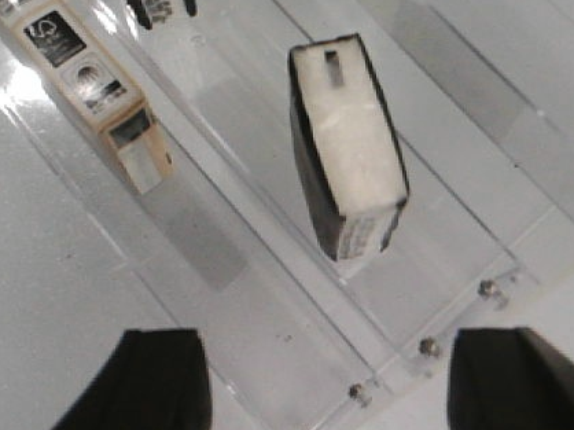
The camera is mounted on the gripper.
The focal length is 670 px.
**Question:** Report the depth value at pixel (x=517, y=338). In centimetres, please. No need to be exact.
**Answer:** 11 cm.

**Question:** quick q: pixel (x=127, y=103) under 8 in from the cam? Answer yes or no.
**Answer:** No.

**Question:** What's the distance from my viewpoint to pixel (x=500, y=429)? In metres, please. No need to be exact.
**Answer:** 0.09 m.

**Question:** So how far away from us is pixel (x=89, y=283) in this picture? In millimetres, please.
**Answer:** 331 mm.

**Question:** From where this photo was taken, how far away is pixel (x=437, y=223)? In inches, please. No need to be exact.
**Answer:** 14 in.

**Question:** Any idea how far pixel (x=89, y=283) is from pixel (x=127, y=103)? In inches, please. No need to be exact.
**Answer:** 4 in.

